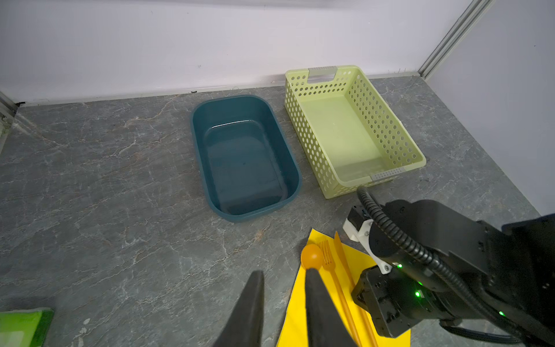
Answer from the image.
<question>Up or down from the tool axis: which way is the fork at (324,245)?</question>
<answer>down</answer>
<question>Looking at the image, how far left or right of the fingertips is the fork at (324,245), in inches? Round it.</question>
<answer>right by 3 inches</answer>
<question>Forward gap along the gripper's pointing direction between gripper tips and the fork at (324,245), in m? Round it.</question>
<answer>0.20 meters</answer>
